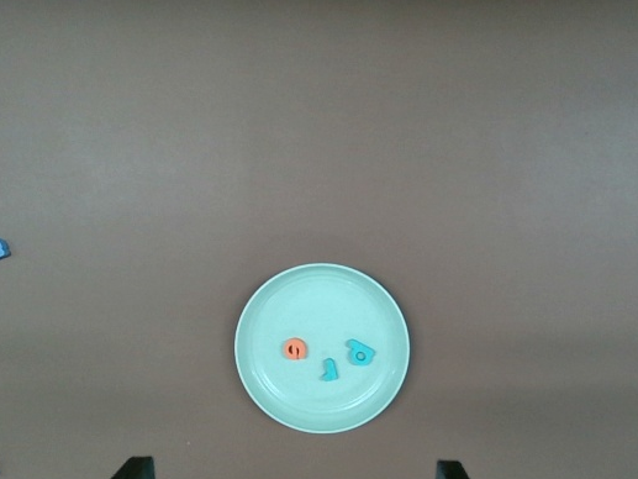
- Across, is the blue plate bigger than 10 cm? Return JSON.
- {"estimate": true}
- How far away does the blue plate sit from the point where this was shot (cm)? Return JSON.
- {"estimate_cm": 55.6}
